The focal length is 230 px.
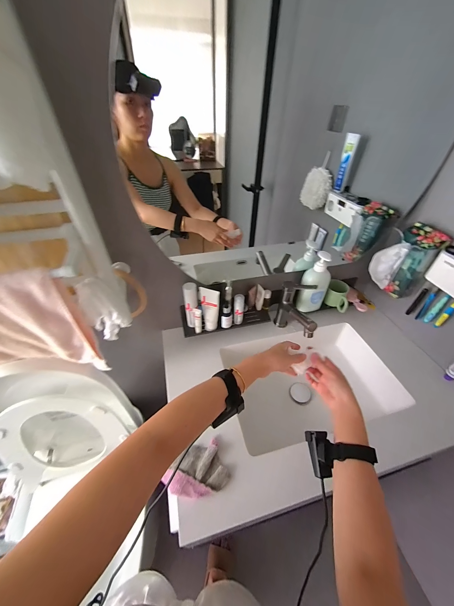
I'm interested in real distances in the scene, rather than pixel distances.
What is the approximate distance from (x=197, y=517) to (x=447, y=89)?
141.5cm

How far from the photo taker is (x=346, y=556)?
31.1 cm

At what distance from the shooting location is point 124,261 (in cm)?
62.2

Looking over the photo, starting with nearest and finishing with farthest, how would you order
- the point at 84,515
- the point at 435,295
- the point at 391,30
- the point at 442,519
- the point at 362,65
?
the point at 84,515, the point at 435,295, the point at 391,30, the point at 362,65, the point at 442,519

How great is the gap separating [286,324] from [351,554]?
61.6 cm

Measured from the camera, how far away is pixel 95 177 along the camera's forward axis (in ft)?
1.445

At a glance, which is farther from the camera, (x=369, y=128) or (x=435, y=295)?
(x=369, y=128)

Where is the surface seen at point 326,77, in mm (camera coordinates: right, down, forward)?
(491, -1110, 1135)

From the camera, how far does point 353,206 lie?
0.898 m

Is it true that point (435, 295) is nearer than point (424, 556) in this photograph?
Yes

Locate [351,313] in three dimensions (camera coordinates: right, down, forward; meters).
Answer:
(0.519, 0.044, 0.964)

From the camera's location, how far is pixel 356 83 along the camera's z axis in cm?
99.0

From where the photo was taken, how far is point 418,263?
70.0 cm

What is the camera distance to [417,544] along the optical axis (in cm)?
117.1

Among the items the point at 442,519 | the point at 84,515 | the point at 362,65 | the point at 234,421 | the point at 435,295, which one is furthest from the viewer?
the point at 442,519

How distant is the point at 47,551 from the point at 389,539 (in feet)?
1.276

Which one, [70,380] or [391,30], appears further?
[391,30]

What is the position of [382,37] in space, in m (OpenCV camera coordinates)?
(0.581, -0.990, 0.860)

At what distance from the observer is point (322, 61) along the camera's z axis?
111.4cm

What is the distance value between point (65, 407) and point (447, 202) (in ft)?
4.590

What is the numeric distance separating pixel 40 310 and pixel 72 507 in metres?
0.311

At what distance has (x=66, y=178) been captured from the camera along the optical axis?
349 millimetres

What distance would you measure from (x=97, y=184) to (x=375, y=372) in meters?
0.945
